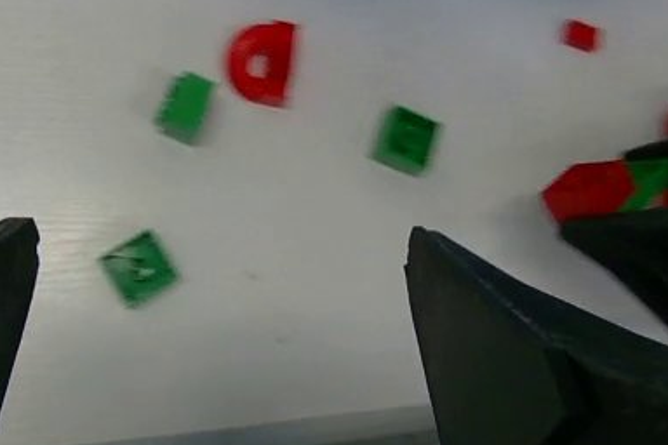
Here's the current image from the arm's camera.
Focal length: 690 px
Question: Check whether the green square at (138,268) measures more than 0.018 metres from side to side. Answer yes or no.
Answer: yes

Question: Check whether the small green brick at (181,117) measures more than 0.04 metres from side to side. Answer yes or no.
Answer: no

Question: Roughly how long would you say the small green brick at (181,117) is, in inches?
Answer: 1.4 inches

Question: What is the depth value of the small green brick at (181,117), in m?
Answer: 0.372 metres

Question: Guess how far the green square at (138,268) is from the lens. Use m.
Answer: 0.369 metres

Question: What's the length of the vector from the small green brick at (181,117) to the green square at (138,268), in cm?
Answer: 8.5 centimetres

